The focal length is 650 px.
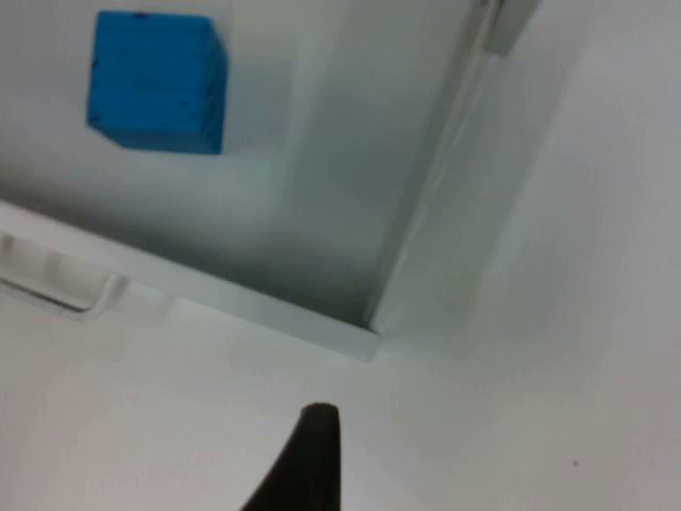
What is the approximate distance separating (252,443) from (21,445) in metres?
0.12

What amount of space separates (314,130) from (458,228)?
3.46 inches

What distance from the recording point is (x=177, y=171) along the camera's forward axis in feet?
1.07

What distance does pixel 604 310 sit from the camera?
0.32 m

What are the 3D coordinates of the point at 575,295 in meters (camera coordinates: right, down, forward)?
(0.117, 0.011, 0.323)

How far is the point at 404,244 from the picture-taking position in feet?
1.07

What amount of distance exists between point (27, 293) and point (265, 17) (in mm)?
186

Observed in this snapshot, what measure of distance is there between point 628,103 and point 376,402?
7.76 inches

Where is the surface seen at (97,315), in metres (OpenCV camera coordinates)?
(-0.124, 0.021, 0.334)

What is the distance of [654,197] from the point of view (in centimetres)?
32.5

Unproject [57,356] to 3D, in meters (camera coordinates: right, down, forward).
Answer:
(-0.142, 0.042, 0.331)

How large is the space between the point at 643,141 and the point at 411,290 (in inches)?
5.43

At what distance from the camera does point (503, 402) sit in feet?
1.05

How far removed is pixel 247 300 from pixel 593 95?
20.2 cm

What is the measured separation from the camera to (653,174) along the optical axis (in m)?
0.33

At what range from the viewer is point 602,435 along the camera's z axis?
0.32 meters

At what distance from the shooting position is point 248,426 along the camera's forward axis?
32.6cm

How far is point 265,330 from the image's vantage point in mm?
329
